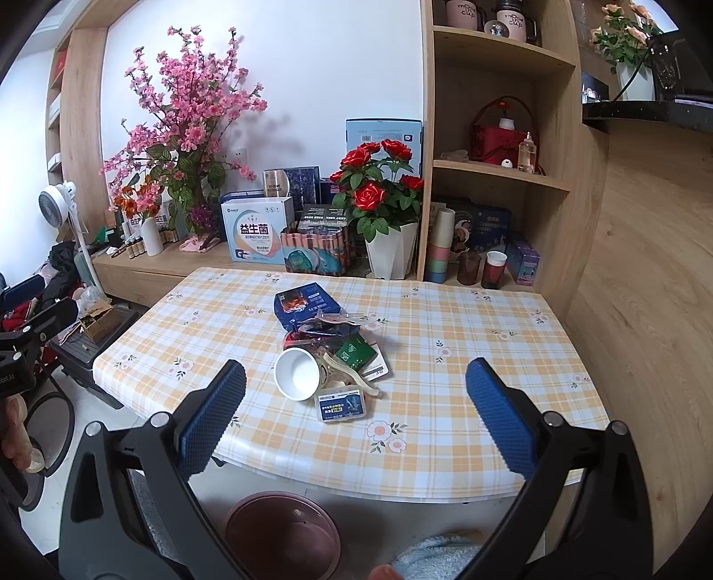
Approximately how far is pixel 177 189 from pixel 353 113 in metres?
0.86

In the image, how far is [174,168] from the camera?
894mm

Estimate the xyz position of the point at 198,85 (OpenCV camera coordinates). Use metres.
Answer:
(-0.688, -0.864, 0.795)

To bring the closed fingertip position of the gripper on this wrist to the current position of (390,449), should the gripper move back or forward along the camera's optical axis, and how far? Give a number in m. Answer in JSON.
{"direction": "forward", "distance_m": 0.236}

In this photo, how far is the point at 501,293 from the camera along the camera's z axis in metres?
0.74

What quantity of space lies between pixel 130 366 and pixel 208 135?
972 millimetres

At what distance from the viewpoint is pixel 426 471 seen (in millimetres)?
328

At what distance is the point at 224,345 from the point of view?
0.56m

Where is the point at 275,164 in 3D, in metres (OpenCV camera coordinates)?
(-0.359, -0.527, 1.080)

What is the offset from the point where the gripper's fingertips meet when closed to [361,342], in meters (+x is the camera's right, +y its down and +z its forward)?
(0.006, 0.068, 0.370)

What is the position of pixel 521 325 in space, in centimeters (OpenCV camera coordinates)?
(42.3, 10.1, 61.4)

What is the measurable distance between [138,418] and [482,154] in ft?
5.58

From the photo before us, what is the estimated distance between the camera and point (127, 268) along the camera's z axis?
3.493 feet

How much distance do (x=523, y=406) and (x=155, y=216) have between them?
1574mm

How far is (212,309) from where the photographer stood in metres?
0.68

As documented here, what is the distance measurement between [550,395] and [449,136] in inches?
34.31

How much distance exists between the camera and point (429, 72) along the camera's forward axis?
0.50 metres

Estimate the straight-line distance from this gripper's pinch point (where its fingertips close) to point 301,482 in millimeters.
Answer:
337

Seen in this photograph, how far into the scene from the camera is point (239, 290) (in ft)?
2.52

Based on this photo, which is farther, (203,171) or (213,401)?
(203,171)

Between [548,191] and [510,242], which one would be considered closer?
[548,191]

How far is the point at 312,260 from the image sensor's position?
0.85 metres

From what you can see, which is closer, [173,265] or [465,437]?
[465,437]

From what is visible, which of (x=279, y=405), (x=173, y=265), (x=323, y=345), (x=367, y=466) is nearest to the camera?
(x=367, y=466)

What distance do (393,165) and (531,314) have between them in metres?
0.55

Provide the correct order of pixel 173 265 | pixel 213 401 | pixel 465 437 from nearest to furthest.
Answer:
1. pixel 213 401
2. pixel 465 437
3. pixel 173 265

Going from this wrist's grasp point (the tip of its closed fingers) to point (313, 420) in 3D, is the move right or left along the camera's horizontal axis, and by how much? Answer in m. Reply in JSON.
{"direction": "left", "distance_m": 0.075}
